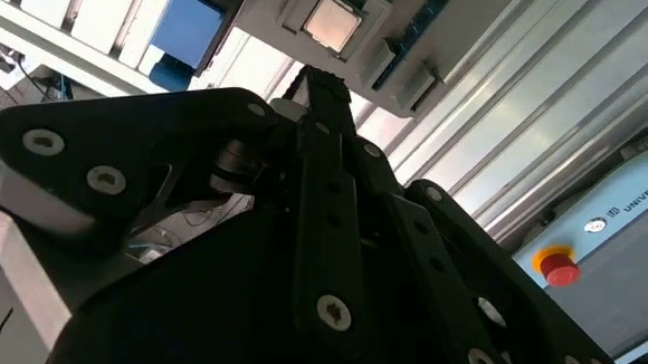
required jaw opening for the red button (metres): 0.026
